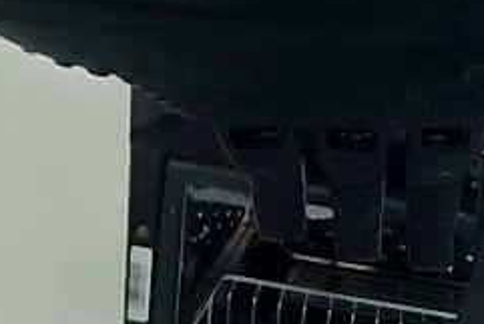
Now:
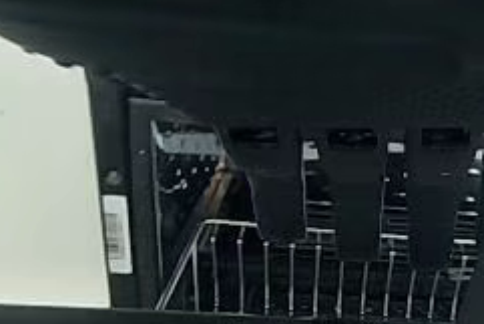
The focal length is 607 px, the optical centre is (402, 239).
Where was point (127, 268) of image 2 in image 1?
[144, 317]
